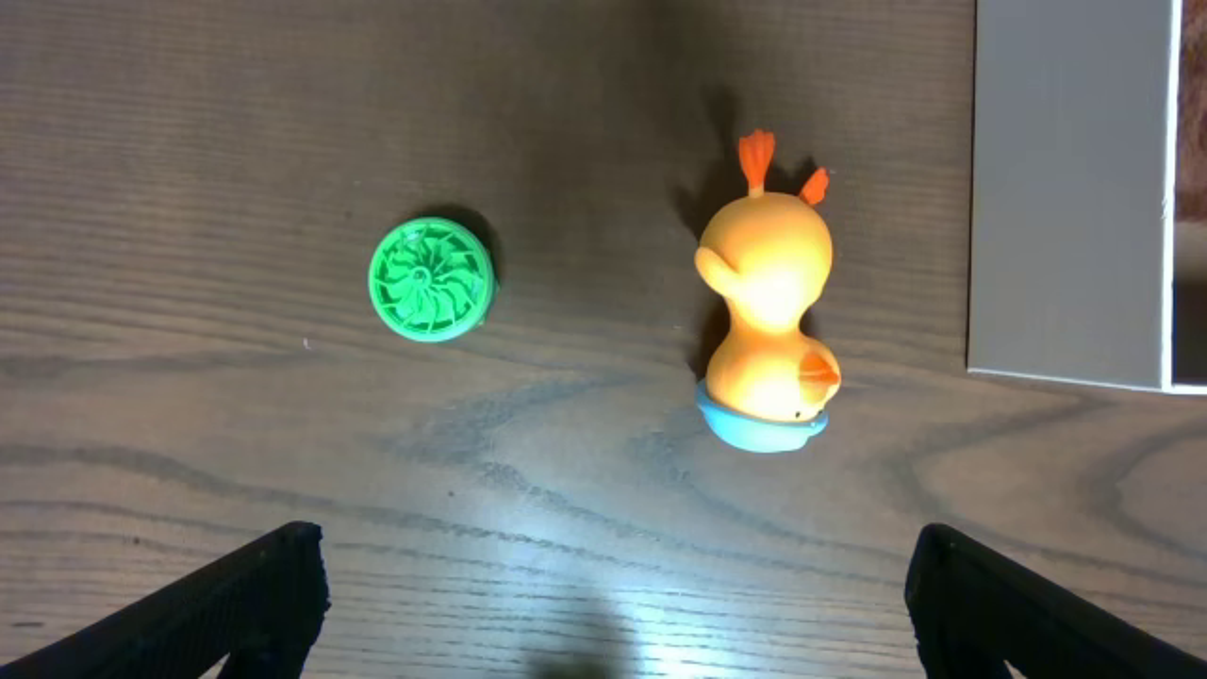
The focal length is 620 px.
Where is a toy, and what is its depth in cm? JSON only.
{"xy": [764, 255], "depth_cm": 23.3}
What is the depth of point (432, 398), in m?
0.28
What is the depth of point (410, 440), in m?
0.28
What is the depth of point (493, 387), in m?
0.28
